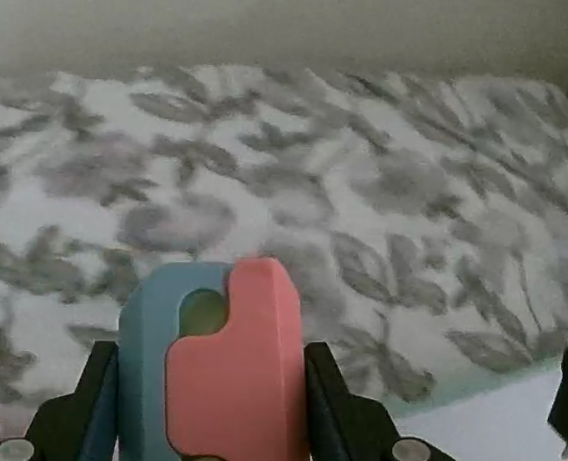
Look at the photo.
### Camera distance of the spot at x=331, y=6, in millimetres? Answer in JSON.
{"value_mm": 419}

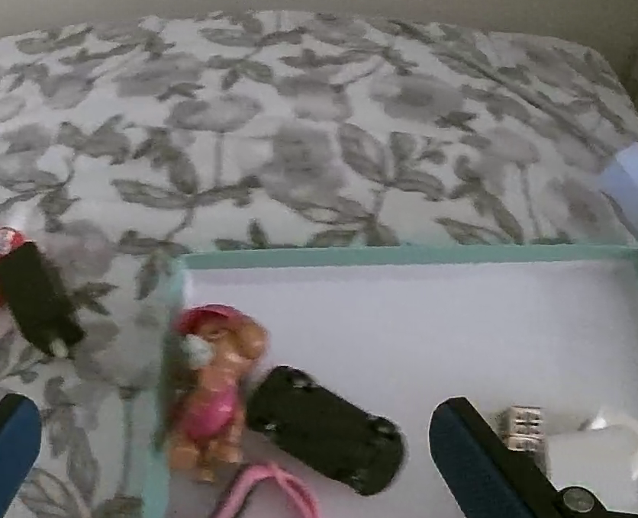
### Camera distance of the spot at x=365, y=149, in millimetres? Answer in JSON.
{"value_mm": 305}

